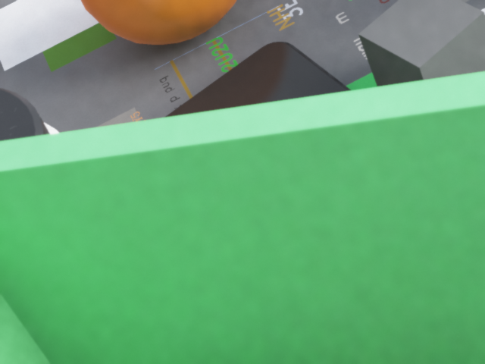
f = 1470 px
Which is nearer to us in this shot, the cube at pixel column 425, row 41 or the surface at column 314, row 325?
[A] the surface at column 314, row 325
[B] the cube at pixel column 425, row 41
Answer: A
Of the surface at column 410, row 363 and the surface at column 323, row 130, which sits deeper in the scene?
[A] the surface at column 323, row 130
[B] the surface at column 410, row 363
Answer: B
Determine the distance from the cube at pixel column 425, row 41 to the surface at column 392, row 155.
[A] 0.055 m
[B] 0.214 m
[C] 0.108 m
Answer: B
